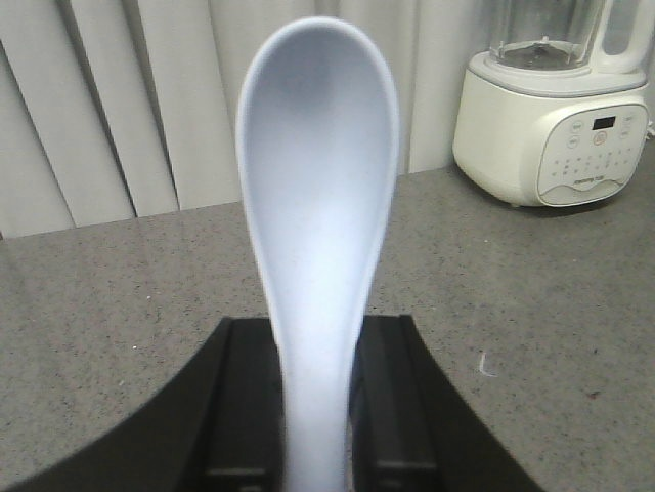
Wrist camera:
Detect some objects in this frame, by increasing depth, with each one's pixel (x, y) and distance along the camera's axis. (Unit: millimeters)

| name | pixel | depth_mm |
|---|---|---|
| white blender | [555, 113] | 592 |
| white curtain | [112, 110] | 630 |

